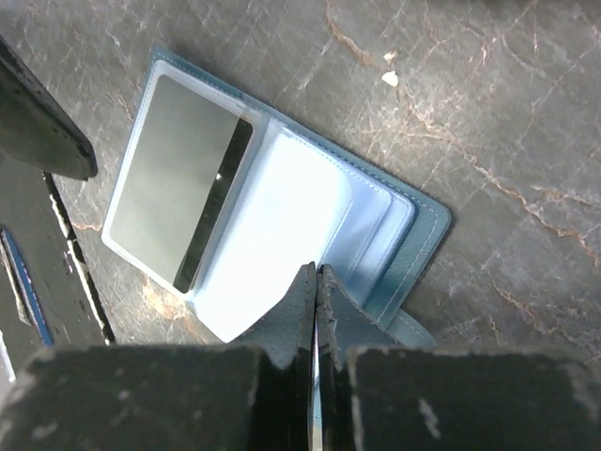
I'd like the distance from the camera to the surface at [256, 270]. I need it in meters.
Looks like 0.175 m.
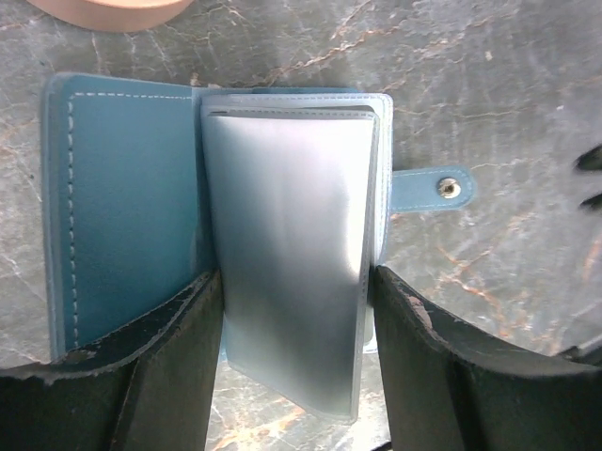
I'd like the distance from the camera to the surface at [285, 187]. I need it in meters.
Looks like 0.123 m.
